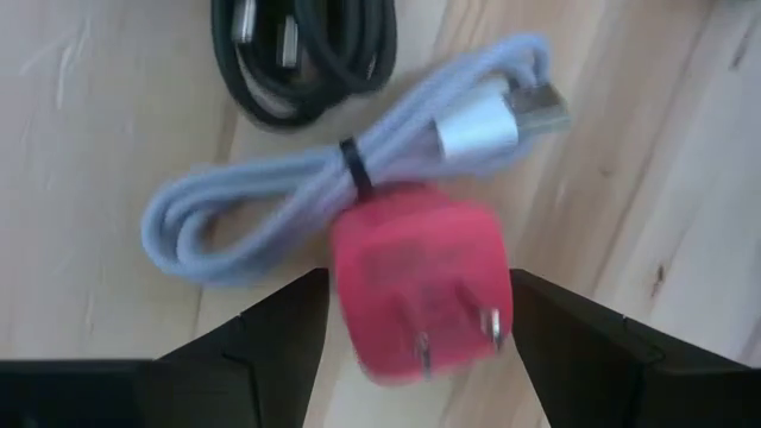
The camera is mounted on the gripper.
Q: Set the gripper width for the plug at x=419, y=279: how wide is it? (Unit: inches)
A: approximately 1.3 inches
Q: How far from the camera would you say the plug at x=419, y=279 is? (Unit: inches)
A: approximately 2.9 inches
